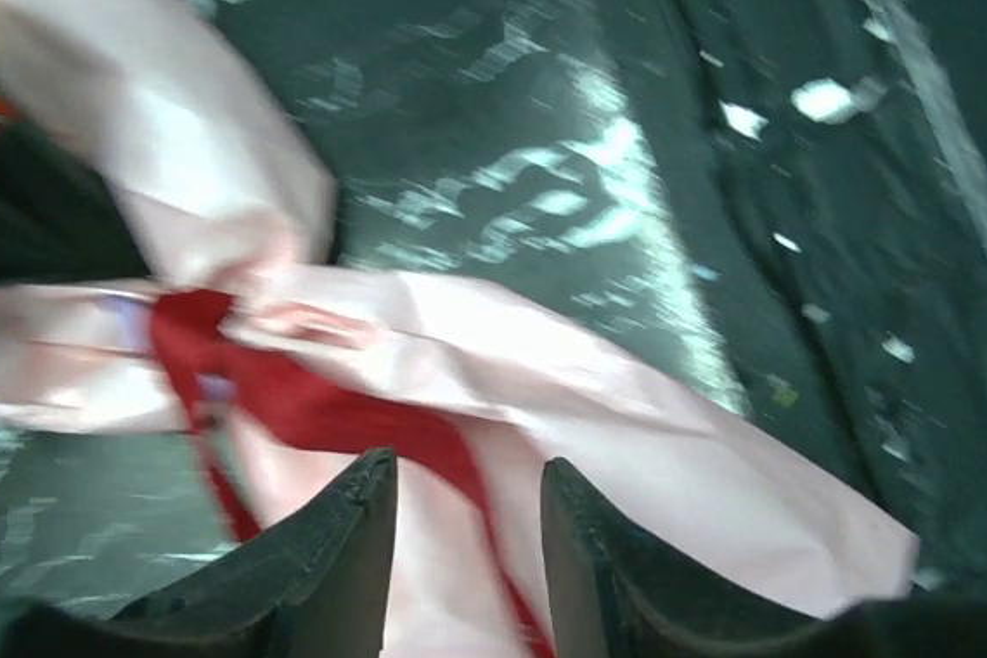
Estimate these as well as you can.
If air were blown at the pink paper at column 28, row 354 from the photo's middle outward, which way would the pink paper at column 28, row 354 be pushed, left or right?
left

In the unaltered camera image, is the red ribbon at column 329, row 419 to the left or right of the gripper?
left

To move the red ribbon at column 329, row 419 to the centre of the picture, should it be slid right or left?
right

